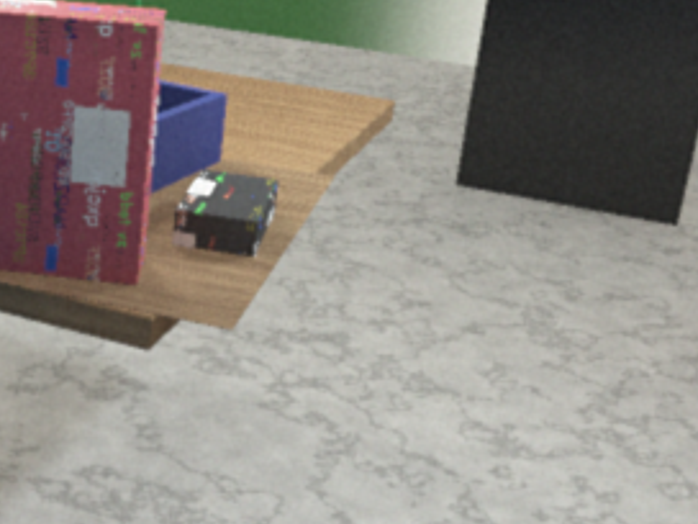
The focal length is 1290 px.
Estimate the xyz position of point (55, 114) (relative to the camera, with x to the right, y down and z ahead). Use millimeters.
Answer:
(-227, -116, 988)

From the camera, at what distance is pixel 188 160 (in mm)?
1326

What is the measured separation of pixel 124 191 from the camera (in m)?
1.014

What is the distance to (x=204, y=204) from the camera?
115.3 centimetres

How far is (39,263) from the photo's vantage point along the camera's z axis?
1032 mm

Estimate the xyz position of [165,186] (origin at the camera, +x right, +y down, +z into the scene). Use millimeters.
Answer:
(-182, -76, 1293)

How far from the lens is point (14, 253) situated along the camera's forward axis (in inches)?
40.46

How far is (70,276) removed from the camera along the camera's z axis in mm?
1038

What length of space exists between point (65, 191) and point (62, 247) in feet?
0.160

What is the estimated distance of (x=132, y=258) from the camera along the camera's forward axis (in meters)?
1.035

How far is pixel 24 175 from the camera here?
39.56 inches
